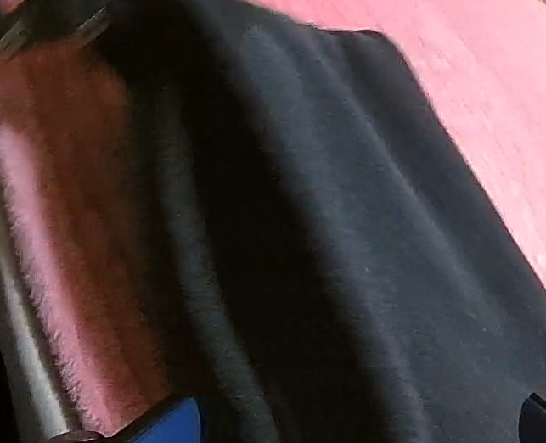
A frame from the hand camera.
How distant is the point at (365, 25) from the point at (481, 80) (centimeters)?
17.9

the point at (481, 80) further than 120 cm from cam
nope

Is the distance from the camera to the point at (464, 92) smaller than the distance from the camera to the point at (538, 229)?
nope

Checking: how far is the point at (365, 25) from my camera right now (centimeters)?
46.5

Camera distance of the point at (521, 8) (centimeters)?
106.3

